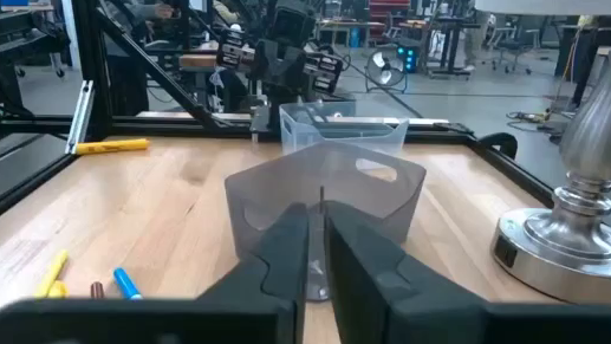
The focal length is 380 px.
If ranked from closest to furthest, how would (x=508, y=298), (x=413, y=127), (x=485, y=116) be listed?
1. (x=508, y=298)
2. (x=413, y=127)
3. (x=485, y=116)

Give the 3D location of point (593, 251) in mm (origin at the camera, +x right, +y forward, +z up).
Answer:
(267, 374, -74)

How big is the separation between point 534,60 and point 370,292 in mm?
5402

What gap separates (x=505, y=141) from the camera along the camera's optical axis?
2.468 feet

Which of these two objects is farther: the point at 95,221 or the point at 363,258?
the point at 95,221

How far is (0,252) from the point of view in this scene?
375 millimetres

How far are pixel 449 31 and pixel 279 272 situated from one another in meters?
4.639

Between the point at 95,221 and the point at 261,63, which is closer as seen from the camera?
the point at 95,221

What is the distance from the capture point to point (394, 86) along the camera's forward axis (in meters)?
3.994

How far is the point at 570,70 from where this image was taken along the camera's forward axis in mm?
3595

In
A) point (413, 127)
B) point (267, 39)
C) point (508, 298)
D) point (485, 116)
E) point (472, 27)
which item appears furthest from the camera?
point (472, 27)

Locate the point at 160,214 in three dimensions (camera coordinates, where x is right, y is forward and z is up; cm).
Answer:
(-18.2, 46.5, -5.3)

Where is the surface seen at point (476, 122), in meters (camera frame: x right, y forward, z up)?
(1.355, 3.120, 0.397)

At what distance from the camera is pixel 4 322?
34 mm

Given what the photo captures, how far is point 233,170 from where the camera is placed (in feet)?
1.977

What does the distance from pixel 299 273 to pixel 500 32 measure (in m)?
5.198

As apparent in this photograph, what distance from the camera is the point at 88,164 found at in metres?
0.591

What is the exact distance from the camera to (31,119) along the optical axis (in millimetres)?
808

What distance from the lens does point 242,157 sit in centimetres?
65.2

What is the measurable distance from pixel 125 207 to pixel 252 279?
1.544 ft

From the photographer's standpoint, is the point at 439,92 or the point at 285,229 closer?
the point at 285,229

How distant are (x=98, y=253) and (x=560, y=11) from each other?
458 millimetres

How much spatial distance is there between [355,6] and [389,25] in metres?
0.419
